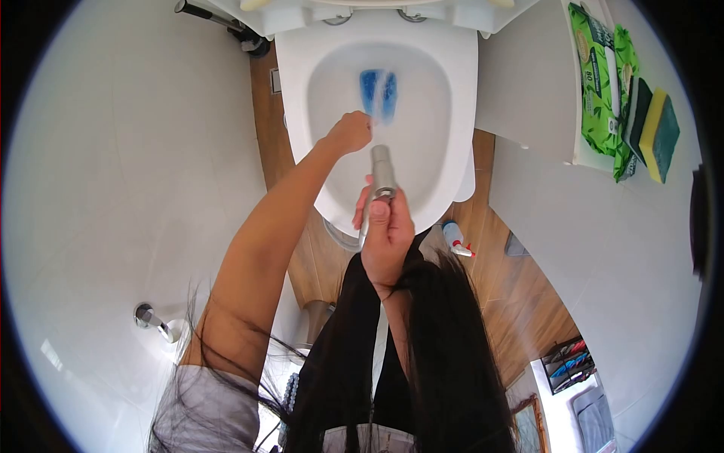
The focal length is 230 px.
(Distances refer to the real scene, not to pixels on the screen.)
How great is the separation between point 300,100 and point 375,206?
0.948 feet

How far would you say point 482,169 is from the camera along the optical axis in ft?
2.519

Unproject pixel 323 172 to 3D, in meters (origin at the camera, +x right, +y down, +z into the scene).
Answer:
(-0.045, -0.071, 0.316)

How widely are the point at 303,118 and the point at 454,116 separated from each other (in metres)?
0.284

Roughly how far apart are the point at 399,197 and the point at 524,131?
0.650 metres

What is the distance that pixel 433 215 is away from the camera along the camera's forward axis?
460 millimetres

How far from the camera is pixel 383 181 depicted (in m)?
0.211

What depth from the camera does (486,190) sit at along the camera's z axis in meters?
0.797

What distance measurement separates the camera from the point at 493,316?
1116 millimetres

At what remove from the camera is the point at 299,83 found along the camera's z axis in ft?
1.195

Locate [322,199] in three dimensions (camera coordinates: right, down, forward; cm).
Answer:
(-6.8, -4.9, 47.6)

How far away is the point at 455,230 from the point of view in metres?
0.850

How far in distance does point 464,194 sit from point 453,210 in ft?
0.649

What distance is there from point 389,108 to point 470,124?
22.9 cm

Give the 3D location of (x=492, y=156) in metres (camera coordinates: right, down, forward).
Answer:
(0.517, -0.250, 0.739)

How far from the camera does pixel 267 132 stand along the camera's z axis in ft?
2.529

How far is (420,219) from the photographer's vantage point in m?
0.471
